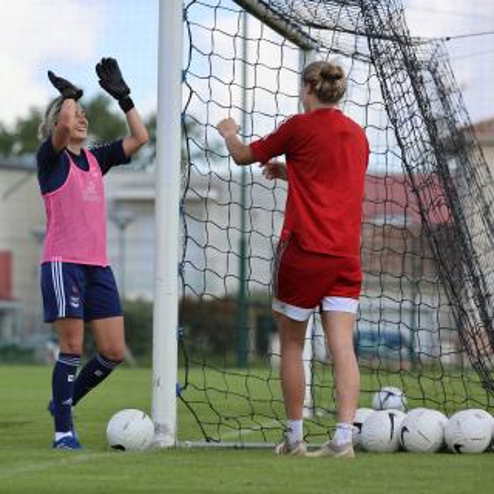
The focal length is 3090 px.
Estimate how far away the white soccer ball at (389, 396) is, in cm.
2168.7
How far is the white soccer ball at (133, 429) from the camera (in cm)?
1606.2
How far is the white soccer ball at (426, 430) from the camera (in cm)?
1606.2
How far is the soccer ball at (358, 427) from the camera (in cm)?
1664.1
